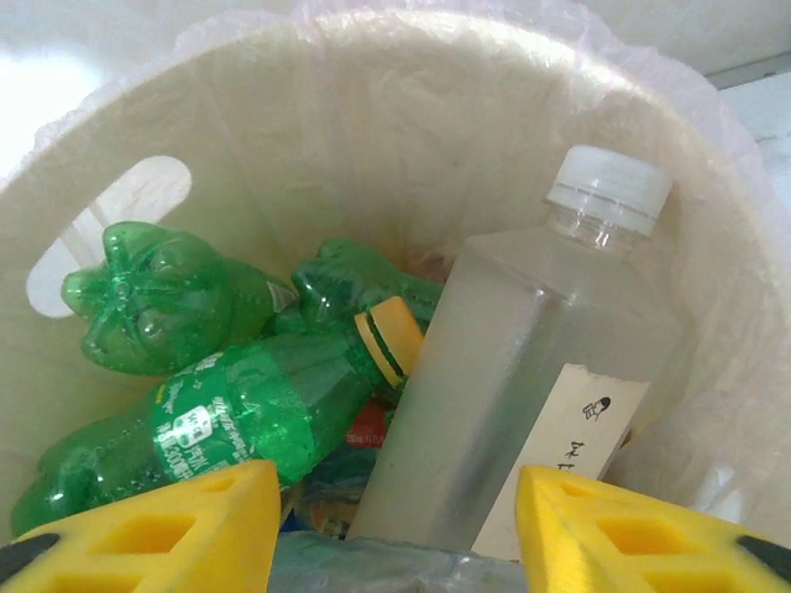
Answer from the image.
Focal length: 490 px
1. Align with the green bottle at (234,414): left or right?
Left
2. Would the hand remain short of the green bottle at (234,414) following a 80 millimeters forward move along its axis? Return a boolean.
False
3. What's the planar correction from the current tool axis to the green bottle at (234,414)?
54 millimeters to the left, then 28 millimeters down
